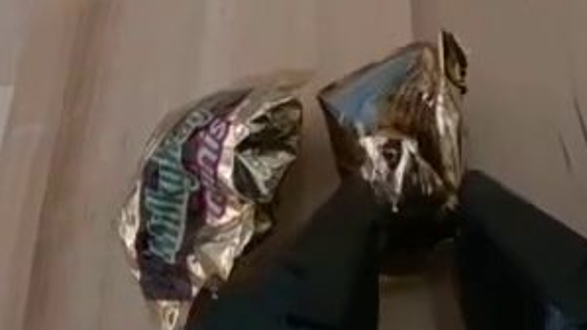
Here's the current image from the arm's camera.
**Question:** Can you tell how far the gold wrapper @ (222, 146) is from the camera in m?
**Answer:** 0.109 m

**Question:** Along its longest axis, how long is the gold wrapper @ (222, 146) in m?
**Answer:** 0.044 m

**Question:** What's the z-distance of the gold foil-wrapped candy @ (393, 105) from the camera in m?
**Answer:** 0.100 m

**Question:** the gold wrapper @ (222, 146) broader than 0.01 m
**Answer:** Yes

